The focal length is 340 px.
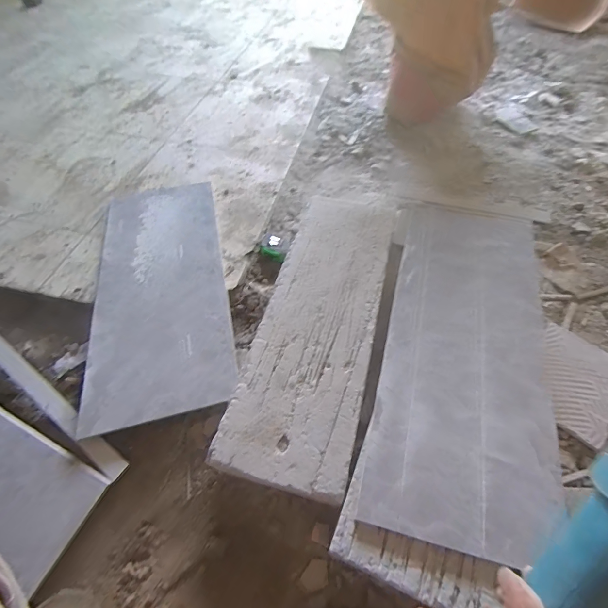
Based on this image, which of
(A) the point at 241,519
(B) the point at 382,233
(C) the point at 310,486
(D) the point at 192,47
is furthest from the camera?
(D) the point at 192,47

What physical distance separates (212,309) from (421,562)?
0.523 meters

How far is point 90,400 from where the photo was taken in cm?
60.9

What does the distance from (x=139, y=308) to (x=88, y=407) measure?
197 mm

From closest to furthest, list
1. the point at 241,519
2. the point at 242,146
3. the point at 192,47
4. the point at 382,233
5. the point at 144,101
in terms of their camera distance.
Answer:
1. the point at 241,519
2. the point at 382,233
3. the point at 242,146
4. the point at 144,101
5. the point at 192,47

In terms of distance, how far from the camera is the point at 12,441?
1.988ft

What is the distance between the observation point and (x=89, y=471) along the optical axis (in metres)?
0.570

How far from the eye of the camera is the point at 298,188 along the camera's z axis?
93.9cm

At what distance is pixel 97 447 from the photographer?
23.55 inches

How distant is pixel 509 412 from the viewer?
1.606 ft

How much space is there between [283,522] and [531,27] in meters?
2.393

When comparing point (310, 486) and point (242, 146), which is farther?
point (242, 146)

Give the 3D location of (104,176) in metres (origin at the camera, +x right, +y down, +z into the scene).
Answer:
(-0.552, -0.357, 0.974)

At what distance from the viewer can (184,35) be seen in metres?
1.494

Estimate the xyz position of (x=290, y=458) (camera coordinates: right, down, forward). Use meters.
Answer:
(-0.017, 0.214, 0.492)

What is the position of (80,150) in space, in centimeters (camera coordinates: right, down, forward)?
(-66.8, -46.4, 105.1)

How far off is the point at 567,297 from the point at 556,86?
3.662ft

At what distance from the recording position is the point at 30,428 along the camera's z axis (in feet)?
2.083

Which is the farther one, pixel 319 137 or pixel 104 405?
pixel 319 137

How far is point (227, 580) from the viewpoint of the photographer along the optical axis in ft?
1.703

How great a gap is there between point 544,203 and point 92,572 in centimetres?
122.1

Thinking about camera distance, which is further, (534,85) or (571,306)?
(534,85)

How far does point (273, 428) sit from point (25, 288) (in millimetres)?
630
